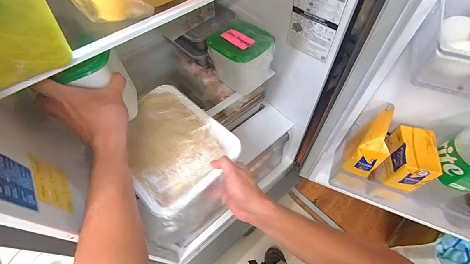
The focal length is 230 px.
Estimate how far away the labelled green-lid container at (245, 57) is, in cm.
55.1
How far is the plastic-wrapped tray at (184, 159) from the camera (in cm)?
43.7
